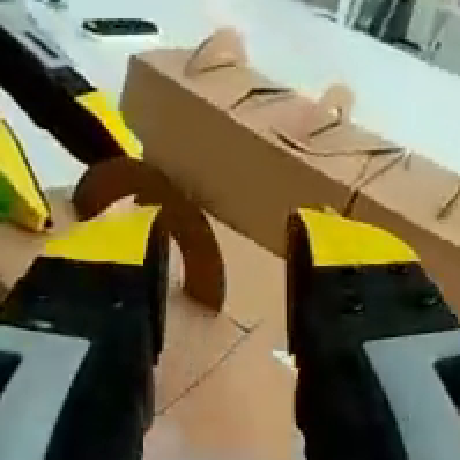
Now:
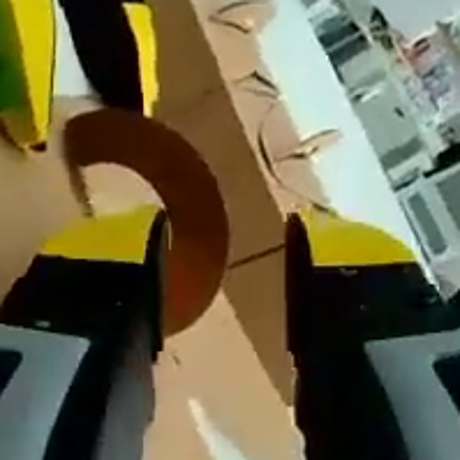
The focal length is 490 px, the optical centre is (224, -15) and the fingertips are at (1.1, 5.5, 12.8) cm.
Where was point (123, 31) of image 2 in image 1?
[91, 121]
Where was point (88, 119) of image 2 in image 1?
[79, 187]
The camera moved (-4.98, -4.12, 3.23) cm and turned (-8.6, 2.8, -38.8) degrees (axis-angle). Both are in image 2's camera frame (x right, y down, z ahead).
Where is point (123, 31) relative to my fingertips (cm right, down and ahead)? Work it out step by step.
Same point in image 1: (91, 121)
Lens distortion: large, but it has little effect on this depth
Corrected for the turn = (91, 121) rotated by (8.6, -2.8, 38.8) degrees = (36, -69)
Parallax in y = -69 − 31 = -100 px
Pixels from centre = -69 − (-15) = -54 px
Depth = (focal length × move down − pixels from centre × move ahead) / parallax = (490 × (-4.12) − (-54) × 3.23) / (-100) = (-2018.8 − (-174.42)) / (-100) = -1844.38 / (-100) = 18.4 cm
Right of the camera = (x − centre x) × depth / focal length = (123 − 224) × 18.4 / 490 = -3.8 cm
Down from the camera = (y − centre y) × depth / focal length = (31 − (-15)) × 18.4 / 490 = 1.7 cm
Offset = (right, down, depth) − fingertips = (-3.8, 1.7, 18.4) − (1.1, 5.5, 12.8) = (-4.9, -3.8, 5.6) cm
Would the fingertips close on that exact spot? no
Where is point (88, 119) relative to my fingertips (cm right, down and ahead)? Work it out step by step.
Same point in image 1: (79, 187)
Lens distortion: large, but it has little effect on this depth
Corrected for the turn = (79, 187) rotated by (8.6, -2.8, 38.8) degrees = (-11, -25)
Parallax in y = -25 − 119 = -144 px
Pixels from centre = -25 − (-15) = -10 px
Depth = (focal length × move down − pixels from centre × move ahead) / parallax = (490 × (-4.12) − (-10) × 3.23) / (-144) = (-2018.8 − (-32.3)) / (-144) = -1986.5 / (-144) = 13.8 cm
Right of the camera ≈ -4.0 cm
Down from the camera ≈ 4.0 cm
Offset = (right, down, depth) − fingertips = (-4.0, 4.0, 13.8) − (1.1, 5.5, 12.8) = (-5.1, -1.5, 1.0) cm
Would the fingertips close on that exact spot? no
